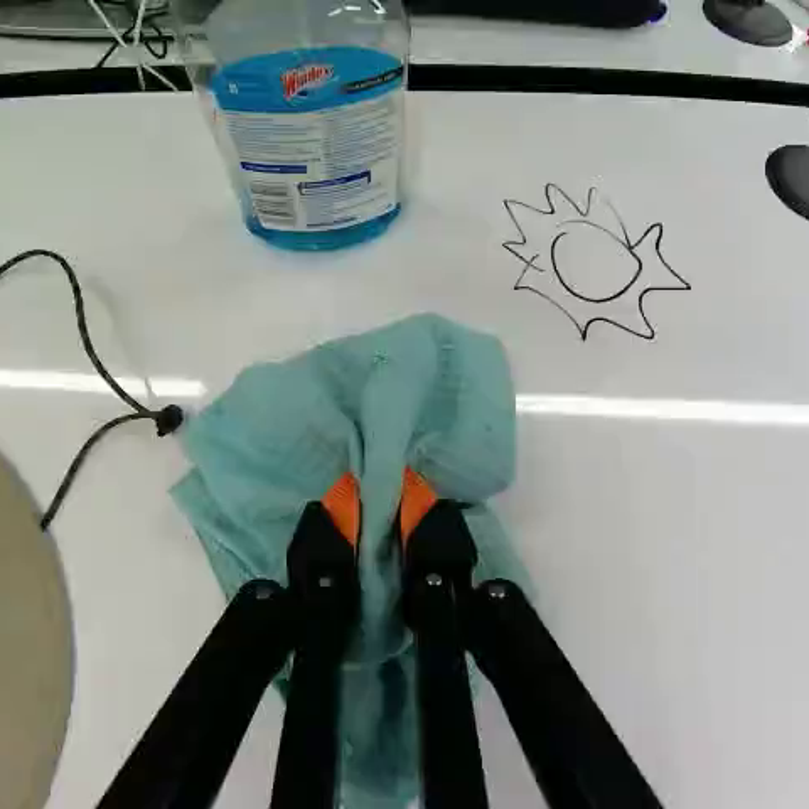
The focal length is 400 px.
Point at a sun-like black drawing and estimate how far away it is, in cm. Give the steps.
Pixel: (597, 268)
Edges: (508, 199), (646, 299)
Size in the image = sqrt((646 - 508)**2 + (299 - 199)**2) = 170 px
Physical size ~ 12.2 cm
Distance = focal length * physical size / size in the image = 400 * 12.2 / 170 = 28.7 cm
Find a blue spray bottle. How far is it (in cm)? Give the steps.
Pixel: (312, 142)
Edges: (211, 125), (403, 125)
Size in the image = 403 - 211 = 192 px
Physical size ~ 10.2 cm
Distance = focal length * physical size / size in the image = 400 * 10.2 / 192 = 21.2 cm
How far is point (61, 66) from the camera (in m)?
0.345
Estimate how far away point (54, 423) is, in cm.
24.4
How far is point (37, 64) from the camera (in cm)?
34.8
